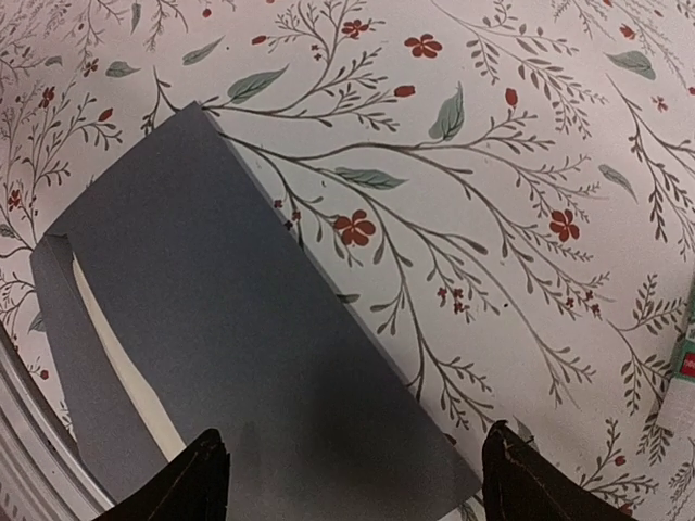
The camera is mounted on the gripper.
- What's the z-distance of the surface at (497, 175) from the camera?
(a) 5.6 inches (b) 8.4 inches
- (a)
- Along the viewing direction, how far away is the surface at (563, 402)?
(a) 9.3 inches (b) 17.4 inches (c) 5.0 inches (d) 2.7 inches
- (c)
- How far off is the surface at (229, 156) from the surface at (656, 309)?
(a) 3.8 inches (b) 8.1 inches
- (b)
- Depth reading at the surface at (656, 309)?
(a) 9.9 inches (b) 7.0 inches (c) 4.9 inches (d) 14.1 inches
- (c)
